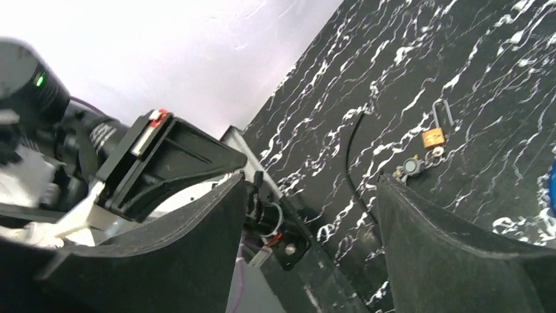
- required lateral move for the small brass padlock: right
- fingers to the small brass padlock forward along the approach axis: 23.2 cm
